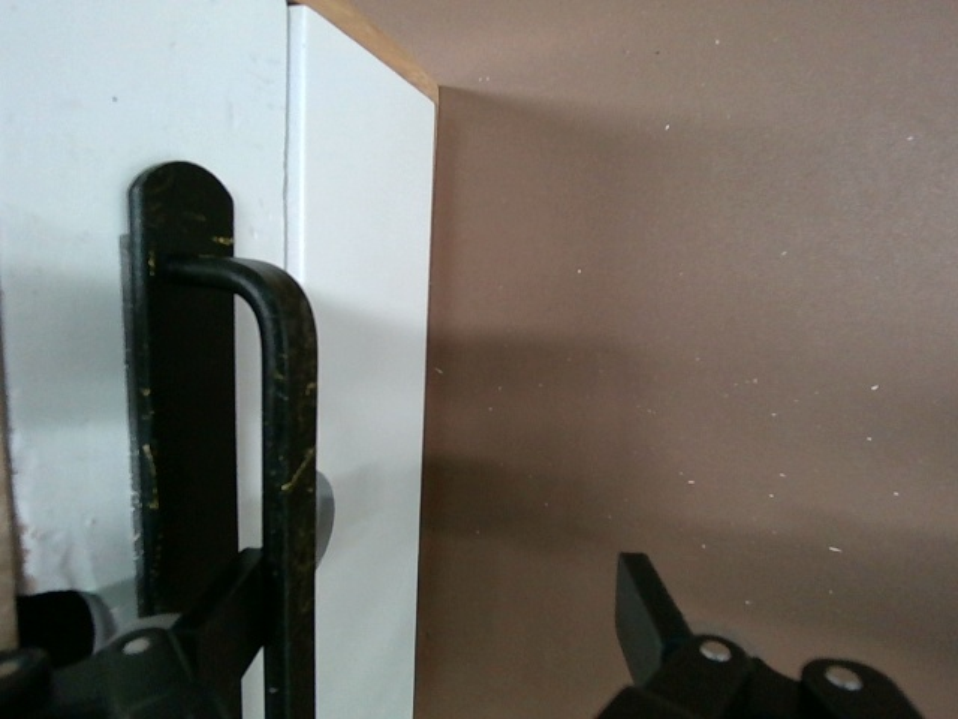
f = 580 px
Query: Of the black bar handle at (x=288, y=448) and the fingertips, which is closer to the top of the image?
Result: the black bar handle at (x=288, y=448)
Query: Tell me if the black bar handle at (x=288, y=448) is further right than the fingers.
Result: nope
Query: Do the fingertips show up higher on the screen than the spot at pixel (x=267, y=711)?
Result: yep
